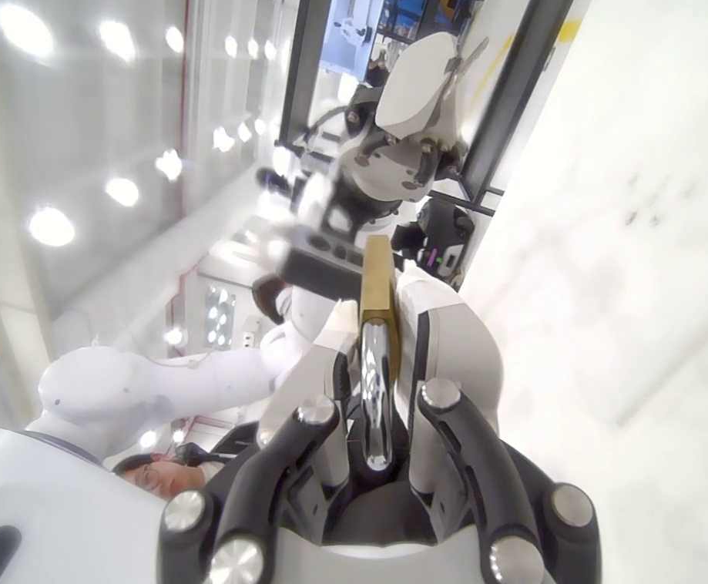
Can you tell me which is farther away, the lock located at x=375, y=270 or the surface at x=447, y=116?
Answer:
The surface at x=447, y=116
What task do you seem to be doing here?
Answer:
Holding or handling a padlock
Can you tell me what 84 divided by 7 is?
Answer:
12
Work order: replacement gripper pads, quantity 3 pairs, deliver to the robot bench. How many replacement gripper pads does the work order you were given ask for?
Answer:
3 pairs
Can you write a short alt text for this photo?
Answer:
A robot gripper holds a brass padlock in a brightly lit indoor space with other robotic equipment behind it.
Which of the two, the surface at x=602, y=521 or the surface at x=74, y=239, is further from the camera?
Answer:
The surface at x=74, y=239
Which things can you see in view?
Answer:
I can see gripper fingers, a padlock, a white robot arm, other robotic equipment, bright ceiling lights and part of a person's face.
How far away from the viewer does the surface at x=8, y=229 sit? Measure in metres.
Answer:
Roughly 3.58 m
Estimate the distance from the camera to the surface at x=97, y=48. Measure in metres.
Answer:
Roughly 3.99 m
